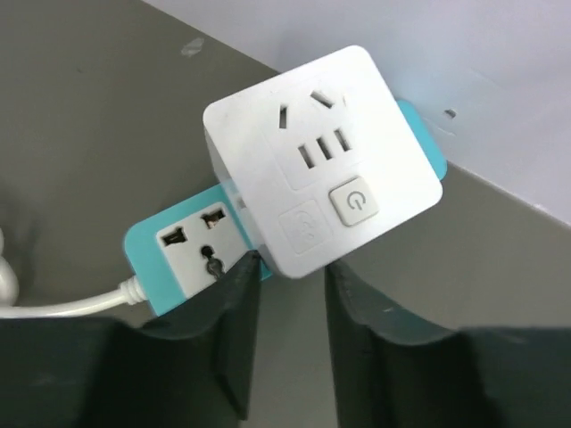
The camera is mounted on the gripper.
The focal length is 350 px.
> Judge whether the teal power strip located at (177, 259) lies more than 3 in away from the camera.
Yes.
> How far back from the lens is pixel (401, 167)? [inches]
4.4 in from the camera.
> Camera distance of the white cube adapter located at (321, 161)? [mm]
I'd estimate 106 mm.
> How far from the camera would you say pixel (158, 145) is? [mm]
Roughly 192 mm from the viewpoint.
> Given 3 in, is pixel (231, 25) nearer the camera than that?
No.
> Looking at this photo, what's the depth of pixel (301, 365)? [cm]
Maybe 18.2 cm.
